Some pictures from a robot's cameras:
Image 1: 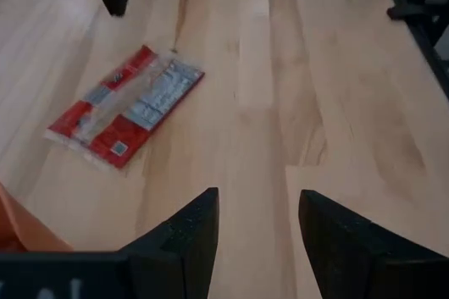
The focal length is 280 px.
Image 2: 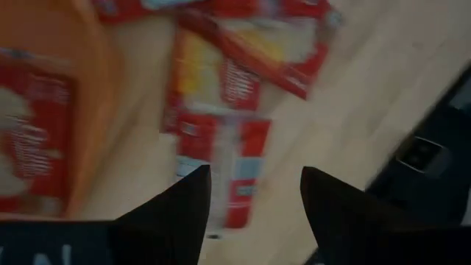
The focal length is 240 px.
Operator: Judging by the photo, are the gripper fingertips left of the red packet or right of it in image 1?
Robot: Right.
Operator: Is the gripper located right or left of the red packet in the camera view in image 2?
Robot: Right.
